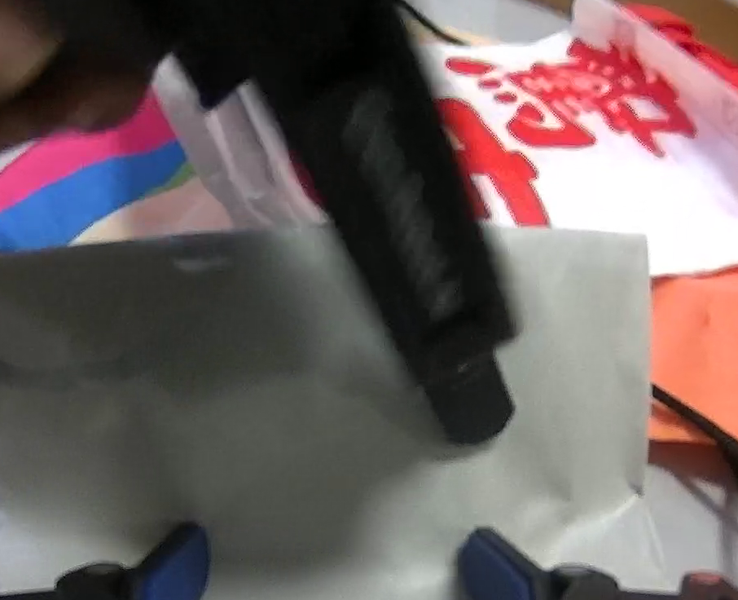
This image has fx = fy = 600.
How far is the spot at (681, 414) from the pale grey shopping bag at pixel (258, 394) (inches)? 5.5
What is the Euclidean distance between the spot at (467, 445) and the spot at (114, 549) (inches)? 3.9
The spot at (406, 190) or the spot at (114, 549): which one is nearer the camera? spot at (406, 190)
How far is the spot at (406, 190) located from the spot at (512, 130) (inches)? 10.1
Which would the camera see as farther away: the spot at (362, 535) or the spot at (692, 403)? spot at (692, 403)
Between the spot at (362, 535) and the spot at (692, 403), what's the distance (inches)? 5.0
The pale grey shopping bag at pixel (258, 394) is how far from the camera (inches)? 5.5
